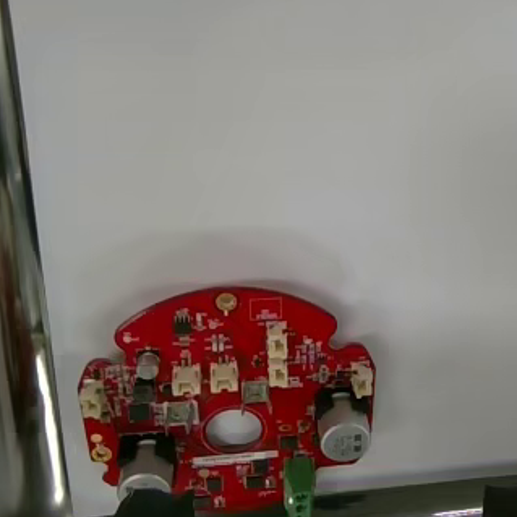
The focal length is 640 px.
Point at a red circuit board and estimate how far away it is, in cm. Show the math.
Location: (274, 360)
Edges: (80, 398), (373, 398)
Apparent size = 373 - 80 = 293 px
True size ≈ 9.0 cm
Depth = focal length * true size / apparent size = 640 * 9.0 / 293 = 19.7 cm
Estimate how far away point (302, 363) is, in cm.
19.9
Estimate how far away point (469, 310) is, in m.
0.216
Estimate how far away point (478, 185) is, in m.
0.204
